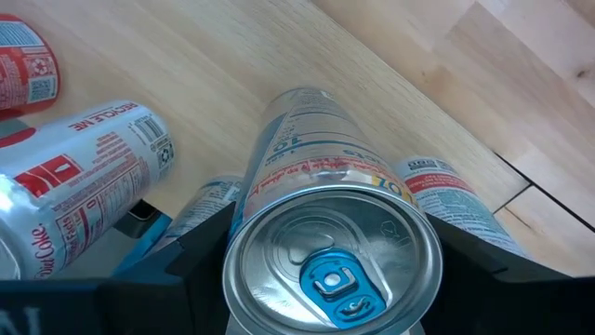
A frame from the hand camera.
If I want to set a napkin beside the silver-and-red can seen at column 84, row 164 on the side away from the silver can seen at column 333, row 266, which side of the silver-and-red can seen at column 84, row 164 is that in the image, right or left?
Left

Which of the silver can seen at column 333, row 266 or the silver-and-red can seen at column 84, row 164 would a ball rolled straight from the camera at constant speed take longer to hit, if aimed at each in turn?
The silver-and-red can

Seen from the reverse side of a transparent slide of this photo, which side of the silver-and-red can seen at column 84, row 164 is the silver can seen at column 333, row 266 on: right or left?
Left

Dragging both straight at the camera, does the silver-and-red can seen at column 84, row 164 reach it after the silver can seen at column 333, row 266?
Yes

